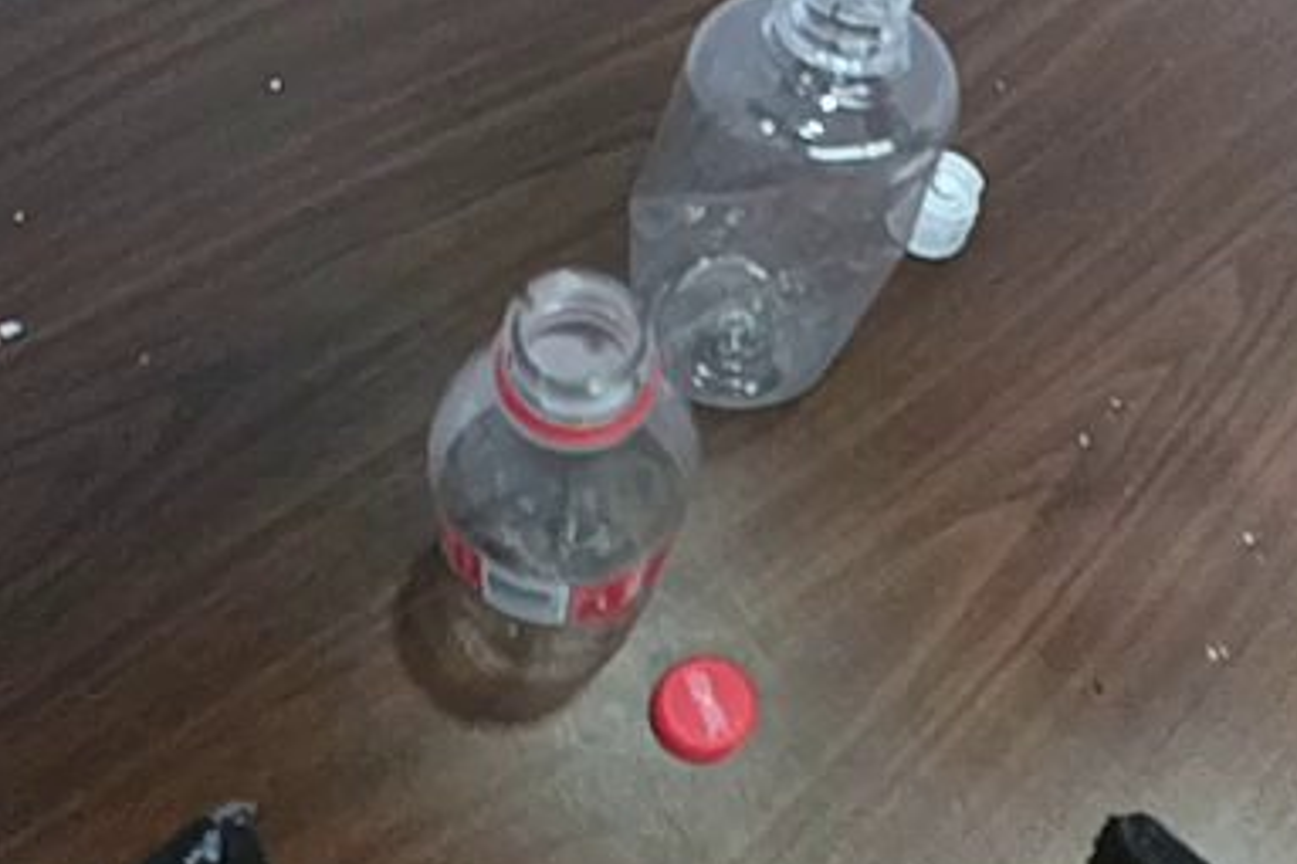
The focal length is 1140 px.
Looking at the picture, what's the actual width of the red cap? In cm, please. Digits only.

3.0

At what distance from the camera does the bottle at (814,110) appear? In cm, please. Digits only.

26.3

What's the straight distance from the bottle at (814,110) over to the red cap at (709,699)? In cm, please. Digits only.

16.9

